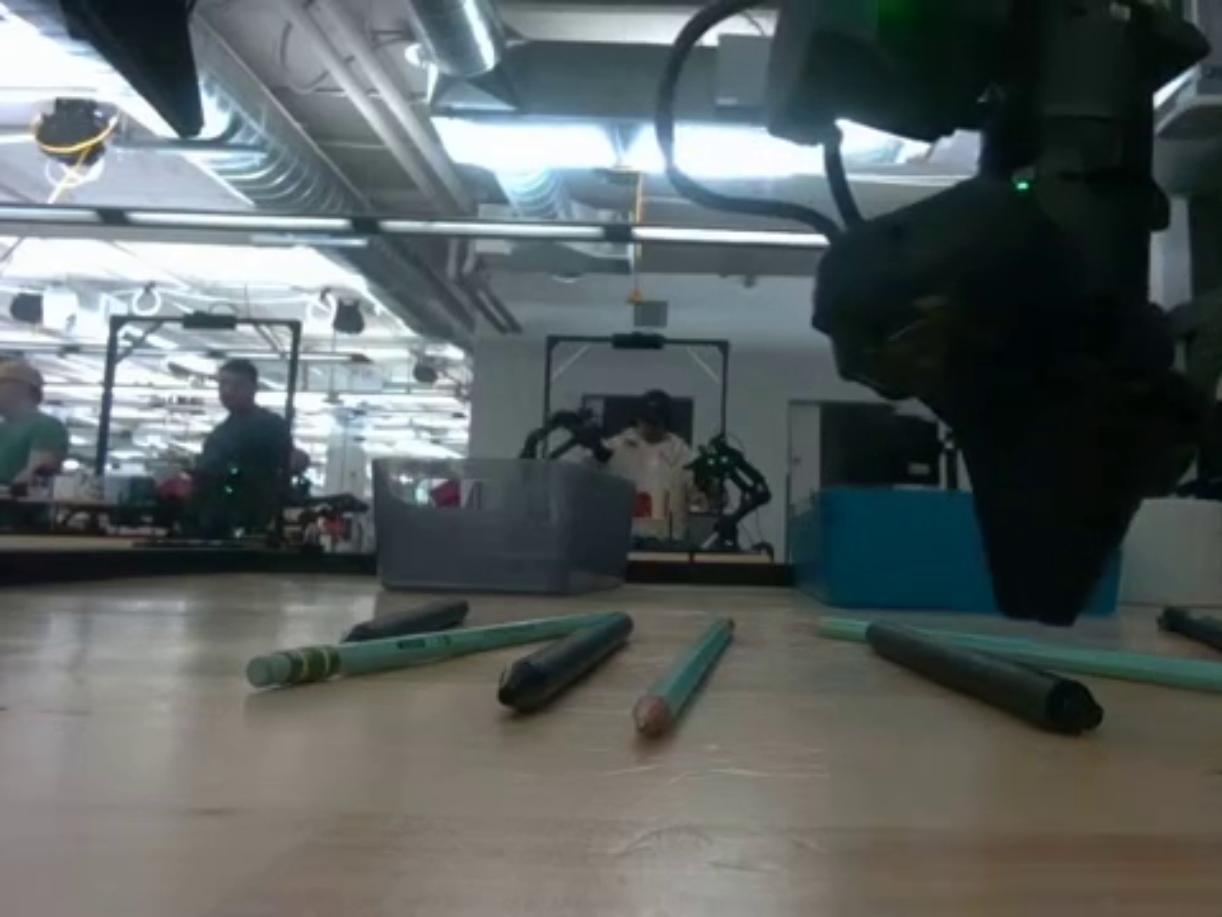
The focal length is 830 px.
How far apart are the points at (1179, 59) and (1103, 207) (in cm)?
8.9
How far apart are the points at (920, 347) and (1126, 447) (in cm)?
7.9
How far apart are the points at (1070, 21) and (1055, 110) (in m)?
0.032
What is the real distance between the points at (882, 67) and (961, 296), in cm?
8.5
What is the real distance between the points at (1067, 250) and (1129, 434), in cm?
8.7
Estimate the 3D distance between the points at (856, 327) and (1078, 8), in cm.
13.5
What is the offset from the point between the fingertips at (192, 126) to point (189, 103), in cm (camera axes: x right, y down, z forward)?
0.7, -0.7, -1.3
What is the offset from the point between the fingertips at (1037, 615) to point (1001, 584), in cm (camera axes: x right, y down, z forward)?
-1.4, -1.1, -0.8
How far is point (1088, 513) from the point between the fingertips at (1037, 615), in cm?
3.9
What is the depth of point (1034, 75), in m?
0.271
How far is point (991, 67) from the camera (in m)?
0.260
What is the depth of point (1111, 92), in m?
0.262
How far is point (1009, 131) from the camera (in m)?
0.274
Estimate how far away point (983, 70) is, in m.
0.260
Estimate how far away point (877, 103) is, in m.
0.269
